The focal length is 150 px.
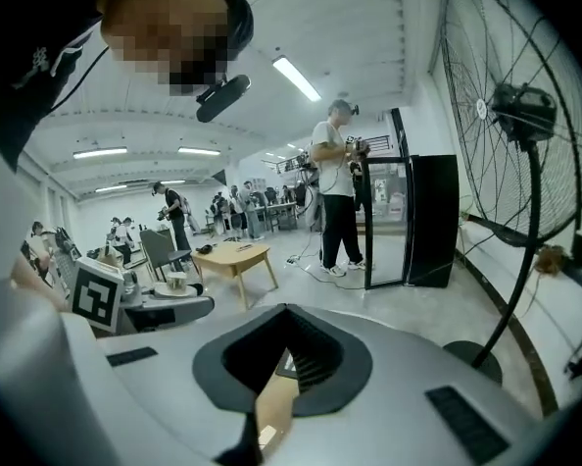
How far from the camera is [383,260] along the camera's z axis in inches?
43.37

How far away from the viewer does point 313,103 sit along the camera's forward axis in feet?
9.04

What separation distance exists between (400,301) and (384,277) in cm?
24.7

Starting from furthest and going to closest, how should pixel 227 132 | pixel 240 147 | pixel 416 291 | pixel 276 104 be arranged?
pixel 240 147 → pixel 227 132 → pixel 276 104 → pixel 416 291

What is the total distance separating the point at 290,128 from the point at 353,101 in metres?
1.94

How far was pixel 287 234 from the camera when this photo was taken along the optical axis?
152.58 inches

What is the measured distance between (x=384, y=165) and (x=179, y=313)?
1.26 m

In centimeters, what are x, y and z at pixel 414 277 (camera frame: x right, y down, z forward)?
(107.7, 38.5, 104.3)

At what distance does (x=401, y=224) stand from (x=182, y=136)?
4782 millimetres

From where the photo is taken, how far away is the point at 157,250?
132.7 centimetres

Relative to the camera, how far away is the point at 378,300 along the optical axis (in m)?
1.02

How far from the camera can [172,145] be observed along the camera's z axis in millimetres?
3104

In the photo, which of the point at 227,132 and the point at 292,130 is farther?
the point at 292,130

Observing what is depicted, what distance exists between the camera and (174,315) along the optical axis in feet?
0.43

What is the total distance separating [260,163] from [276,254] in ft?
13.53

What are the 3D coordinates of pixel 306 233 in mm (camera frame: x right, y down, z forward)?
(384, 23, 3712)

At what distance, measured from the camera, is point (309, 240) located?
10.031 ft

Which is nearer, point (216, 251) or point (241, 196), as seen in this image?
point (216, 251)

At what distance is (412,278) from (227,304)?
1.68m

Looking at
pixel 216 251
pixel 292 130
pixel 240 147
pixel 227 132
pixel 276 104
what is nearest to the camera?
pixel 216 251

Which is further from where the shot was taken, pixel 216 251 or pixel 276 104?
pixel 276 104

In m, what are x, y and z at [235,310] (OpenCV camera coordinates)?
(-0.484, 0.681, 1.167)

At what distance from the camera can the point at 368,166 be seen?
0.92 meters
